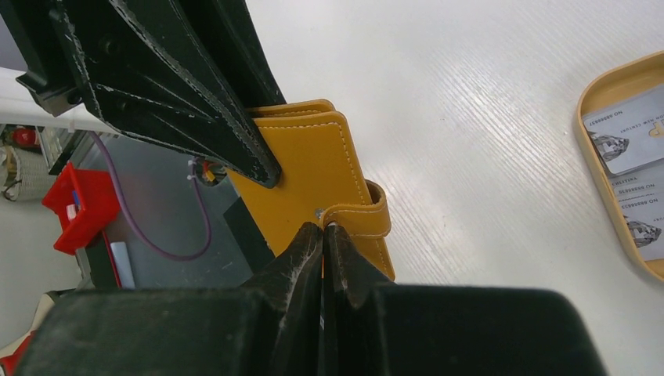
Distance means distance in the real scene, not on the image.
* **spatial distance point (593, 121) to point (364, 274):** 32.7 centimeters
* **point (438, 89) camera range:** 40.0 centimeters
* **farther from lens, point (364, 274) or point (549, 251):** point (549, 251)
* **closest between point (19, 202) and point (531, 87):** point (531, 87)
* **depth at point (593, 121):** 30.2 centimeters
